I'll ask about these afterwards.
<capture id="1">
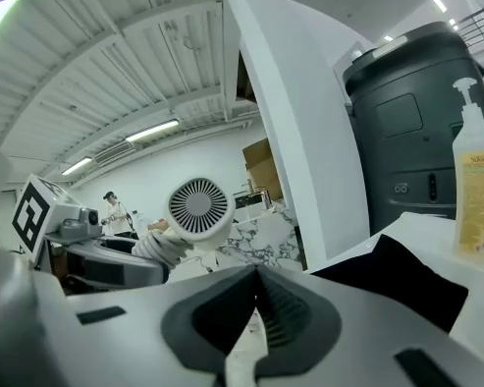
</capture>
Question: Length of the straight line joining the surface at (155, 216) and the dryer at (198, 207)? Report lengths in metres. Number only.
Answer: 4.61

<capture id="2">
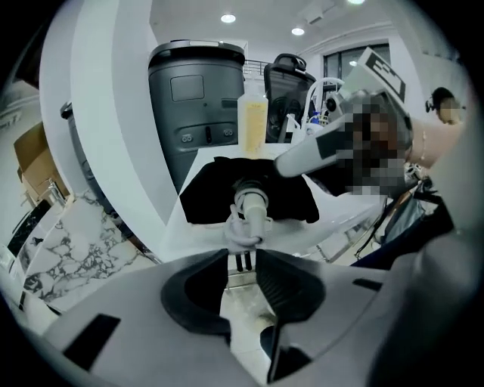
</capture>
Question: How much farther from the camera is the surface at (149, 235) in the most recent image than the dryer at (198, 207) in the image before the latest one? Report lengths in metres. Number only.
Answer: 0.31

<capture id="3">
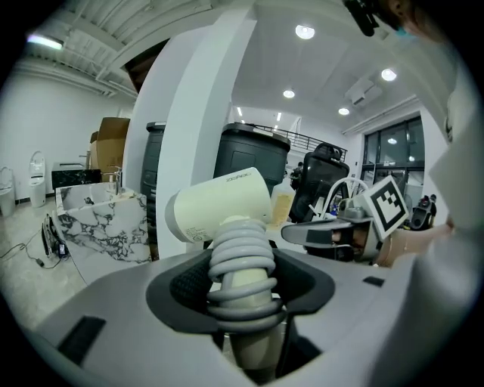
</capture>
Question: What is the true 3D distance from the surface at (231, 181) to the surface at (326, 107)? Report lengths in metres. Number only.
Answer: 7.05

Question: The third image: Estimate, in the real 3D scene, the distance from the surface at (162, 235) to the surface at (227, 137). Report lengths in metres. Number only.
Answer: 0.73

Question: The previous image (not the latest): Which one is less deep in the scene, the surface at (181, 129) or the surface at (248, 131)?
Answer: surface at (248, 131)

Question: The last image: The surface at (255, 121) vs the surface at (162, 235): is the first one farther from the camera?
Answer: yep

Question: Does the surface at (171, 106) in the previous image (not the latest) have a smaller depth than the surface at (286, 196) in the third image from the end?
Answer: yep

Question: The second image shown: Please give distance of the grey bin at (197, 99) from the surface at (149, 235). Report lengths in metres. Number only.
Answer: 0.71

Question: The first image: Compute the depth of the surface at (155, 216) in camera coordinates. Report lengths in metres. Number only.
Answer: 4.00

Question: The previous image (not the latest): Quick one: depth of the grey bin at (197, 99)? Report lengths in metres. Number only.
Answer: 0.45

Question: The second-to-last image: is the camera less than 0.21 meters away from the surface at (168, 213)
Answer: nope

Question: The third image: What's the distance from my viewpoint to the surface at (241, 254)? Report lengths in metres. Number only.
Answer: 0.08

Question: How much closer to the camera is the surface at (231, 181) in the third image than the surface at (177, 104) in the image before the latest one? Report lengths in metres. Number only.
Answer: 0.30

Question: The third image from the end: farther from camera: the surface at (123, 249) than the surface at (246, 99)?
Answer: nope

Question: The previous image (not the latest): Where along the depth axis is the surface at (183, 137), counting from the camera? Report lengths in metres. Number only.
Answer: 0.52

